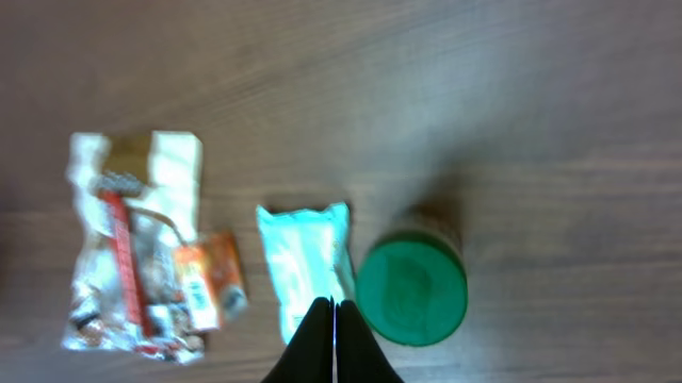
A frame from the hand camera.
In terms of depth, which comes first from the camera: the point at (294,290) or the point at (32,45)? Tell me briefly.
Should be the point at (294,290).
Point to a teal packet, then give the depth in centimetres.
(304,261), 28.2 centimetres
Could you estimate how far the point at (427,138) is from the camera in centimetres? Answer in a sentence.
That's 26.3 centimetres.
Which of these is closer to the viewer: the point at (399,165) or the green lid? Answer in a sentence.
The closer one is the green lid.
